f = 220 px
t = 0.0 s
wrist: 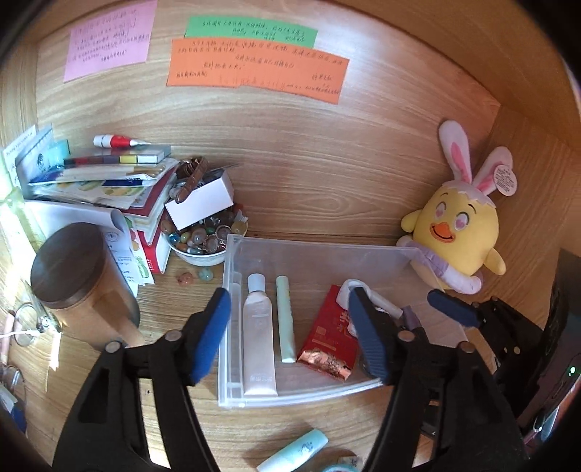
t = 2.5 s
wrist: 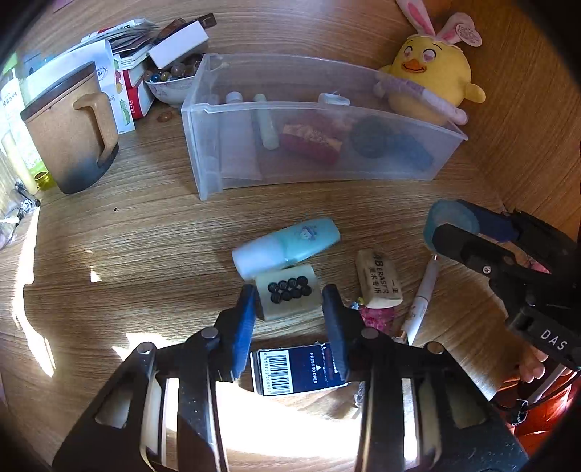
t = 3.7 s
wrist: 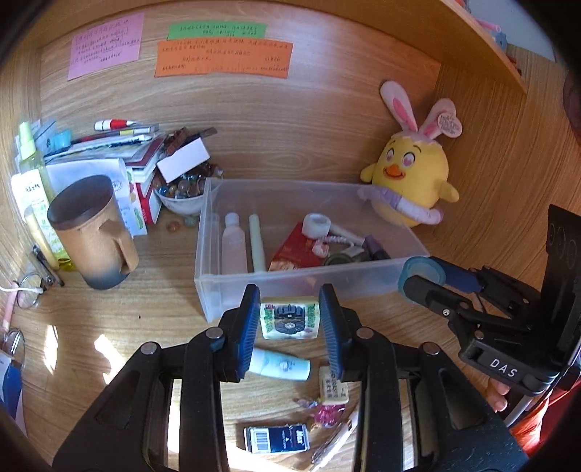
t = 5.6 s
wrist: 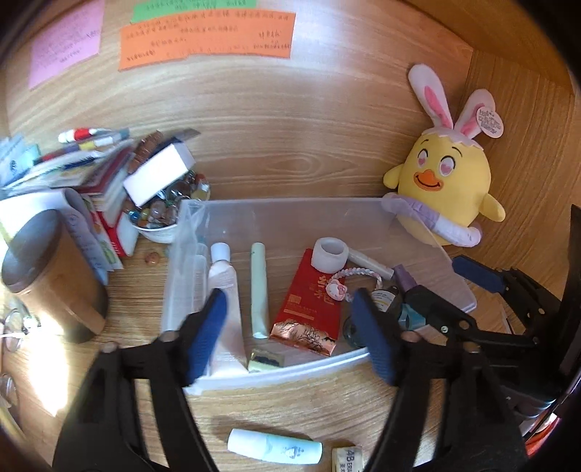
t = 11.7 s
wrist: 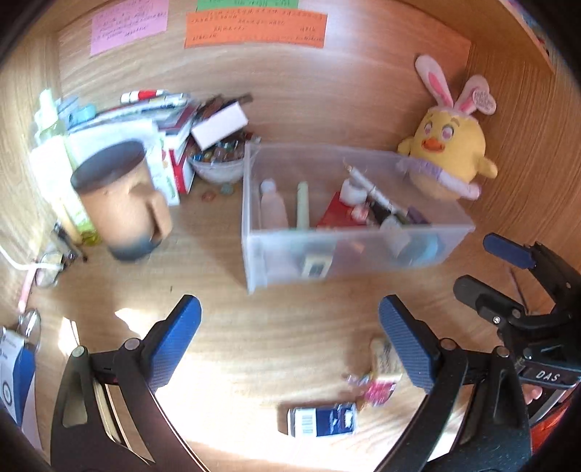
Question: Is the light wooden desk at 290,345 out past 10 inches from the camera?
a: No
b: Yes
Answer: a

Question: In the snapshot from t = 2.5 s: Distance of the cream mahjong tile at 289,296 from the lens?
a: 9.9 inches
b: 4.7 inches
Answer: b

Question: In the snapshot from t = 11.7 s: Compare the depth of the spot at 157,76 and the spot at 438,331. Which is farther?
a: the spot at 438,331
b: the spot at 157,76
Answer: b

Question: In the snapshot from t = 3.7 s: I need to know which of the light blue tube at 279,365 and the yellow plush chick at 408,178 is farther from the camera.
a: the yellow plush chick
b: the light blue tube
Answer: a

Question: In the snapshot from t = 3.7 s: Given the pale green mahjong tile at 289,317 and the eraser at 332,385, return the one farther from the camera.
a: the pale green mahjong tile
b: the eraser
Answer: b

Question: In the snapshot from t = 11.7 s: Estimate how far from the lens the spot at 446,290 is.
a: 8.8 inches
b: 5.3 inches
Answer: a

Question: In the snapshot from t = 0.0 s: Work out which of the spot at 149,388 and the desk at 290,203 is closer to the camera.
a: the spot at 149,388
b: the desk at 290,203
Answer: a

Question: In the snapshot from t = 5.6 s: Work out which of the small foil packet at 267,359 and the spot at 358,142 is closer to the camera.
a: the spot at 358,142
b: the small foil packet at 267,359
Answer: b

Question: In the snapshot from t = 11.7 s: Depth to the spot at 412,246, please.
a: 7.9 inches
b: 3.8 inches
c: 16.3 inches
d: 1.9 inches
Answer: a

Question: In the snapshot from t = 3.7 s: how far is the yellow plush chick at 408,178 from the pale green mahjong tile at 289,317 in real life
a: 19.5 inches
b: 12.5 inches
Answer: b

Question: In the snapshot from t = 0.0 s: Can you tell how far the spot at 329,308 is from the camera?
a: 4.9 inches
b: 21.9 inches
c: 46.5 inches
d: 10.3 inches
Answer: d

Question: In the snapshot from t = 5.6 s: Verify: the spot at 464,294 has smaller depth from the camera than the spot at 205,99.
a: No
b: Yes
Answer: b

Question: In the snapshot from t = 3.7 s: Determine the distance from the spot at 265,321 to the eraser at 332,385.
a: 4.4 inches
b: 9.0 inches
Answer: a

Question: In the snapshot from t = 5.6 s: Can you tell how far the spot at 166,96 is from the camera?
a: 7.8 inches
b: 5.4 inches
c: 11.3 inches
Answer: a

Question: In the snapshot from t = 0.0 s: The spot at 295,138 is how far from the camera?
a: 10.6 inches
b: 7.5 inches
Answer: a

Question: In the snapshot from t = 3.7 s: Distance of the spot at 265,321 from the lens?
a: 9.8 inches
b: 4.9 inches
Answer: b

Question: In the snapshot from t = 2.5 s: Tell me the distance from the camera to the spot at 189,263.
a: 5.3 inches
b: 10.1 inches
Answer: a

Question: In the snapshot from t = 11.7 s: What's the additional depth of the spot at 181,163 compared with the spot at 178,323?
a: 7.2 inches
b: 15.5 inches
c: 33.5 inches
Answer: a

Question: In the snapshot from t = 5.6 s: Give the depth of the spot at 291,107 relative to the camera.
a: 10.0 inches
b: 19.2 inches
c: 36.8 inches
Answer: a

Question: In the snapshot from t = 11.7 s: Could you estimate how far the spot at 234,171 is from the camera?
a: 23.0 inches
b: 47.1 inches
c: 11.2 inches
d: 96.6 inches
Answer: c

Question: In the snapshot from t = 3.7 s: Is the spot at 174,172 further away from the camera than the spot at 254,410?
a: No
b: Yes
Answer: b

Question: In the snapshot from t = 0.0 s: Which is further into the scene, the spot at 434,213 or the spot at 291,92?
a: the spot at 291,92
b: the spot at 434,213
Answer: b

